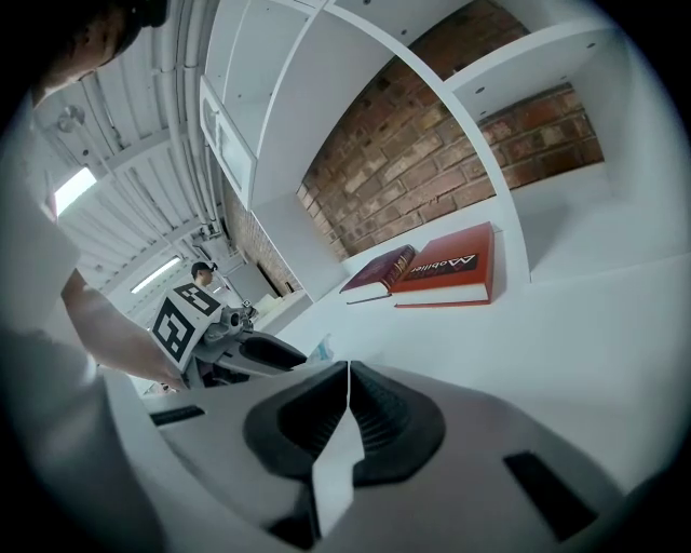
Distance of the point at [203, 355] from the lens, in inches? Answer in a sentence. From the viewpoint of this photo, the point at [203, 355] is 5.1in away.
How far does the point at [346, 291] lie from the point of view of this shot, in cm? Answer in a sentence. The range from the camera to the point at [346, 291] is 45.0cm.
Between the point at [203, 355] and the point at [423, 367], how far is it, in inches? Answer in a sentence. A string stretched from the point at [423, 367] to the point at [203, 355] would measure 9.5in.
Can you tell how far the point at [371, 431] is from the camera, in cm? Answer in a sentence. In camera coordinates, the point at [371, 431] has a depth of 7.4cm.
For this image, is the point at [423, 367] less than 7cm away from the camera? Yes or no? No.
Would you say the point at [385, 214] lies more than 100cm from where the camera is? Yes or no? No.
